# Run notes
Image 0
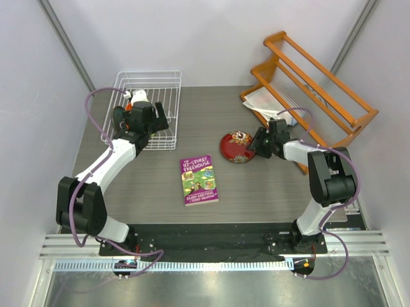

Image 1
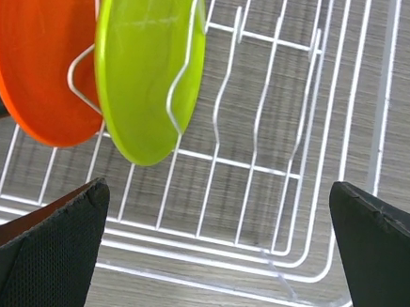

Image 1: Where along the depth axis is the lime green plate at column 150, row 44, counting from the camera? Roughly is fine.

234 mm

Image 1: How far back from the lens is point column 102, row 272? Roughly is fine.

297 mm

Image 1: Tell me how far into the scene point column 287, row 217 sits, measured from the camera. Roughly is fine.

312 mm

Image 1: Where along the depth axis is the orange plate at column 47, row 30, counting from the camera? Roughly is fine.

228 mm

